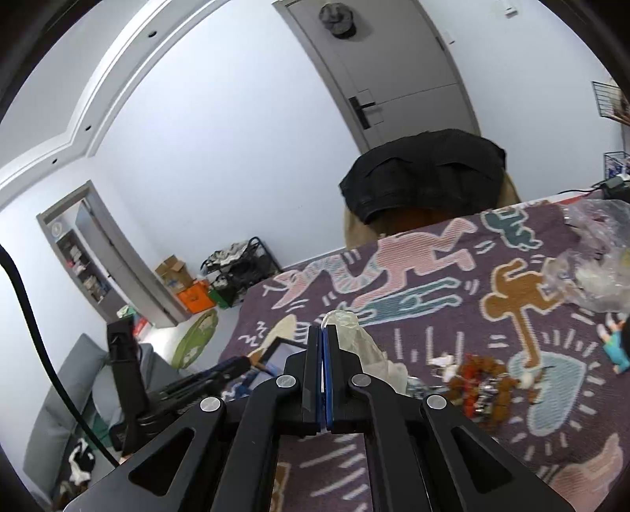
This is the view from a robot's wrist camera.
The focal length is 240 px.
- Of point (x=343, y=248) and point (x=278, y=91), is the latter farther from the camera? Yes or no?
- No
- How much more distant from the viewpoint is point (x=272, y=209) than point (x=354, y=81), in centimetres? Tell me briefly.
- The depth gap between point (x=354, y=81) and the farther point (x=272, y=209) is 65 cm.
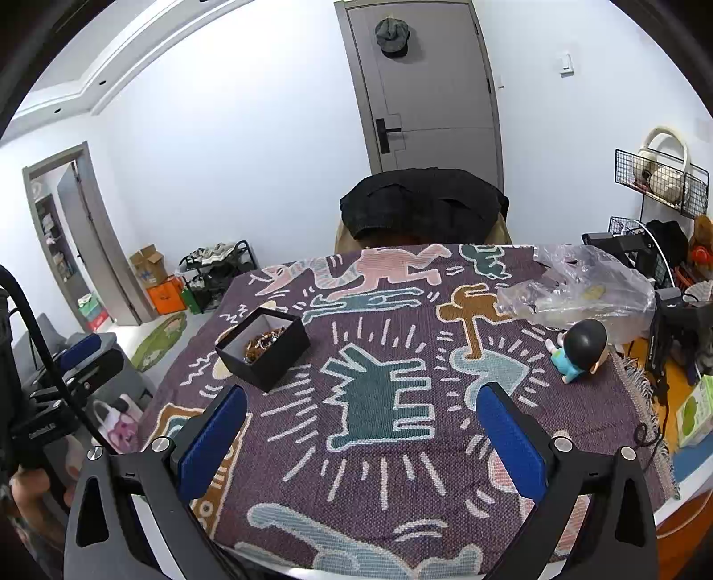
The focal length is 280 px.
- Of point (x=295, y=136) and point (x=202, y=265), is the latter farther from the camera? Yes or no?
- Yes
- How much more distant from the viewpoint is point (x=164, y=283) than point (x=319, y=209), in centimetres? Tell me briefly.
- The depth gap between point (x=319, y=209) and the farther point (x=164, y=283) is 32 cm.
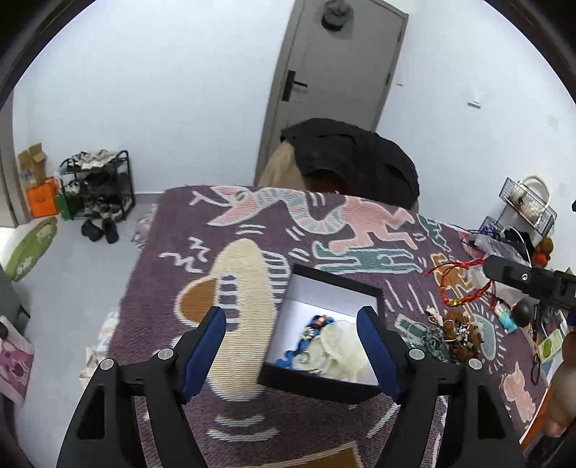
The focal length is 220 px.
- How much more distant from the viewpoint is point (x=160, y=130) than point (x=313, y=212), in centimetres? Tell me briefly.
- The depth gap between point (x=313, y=212) and the farther point (x=160, y=130) is 77 cm.
